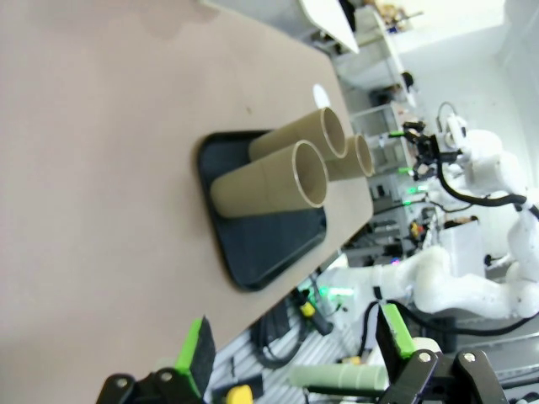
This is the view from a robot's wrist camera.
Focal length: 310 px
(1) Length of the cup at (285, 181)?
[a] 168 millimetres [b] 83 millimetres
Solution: [a] 168 millimetres
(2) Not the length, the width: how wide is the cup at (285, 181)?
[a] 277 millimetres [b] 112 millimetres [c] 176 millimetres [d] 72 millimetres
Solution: [d] 72 millimetres
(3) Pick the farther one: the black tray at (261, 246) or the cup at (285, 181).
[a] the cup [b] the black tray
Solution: [b] the black tray
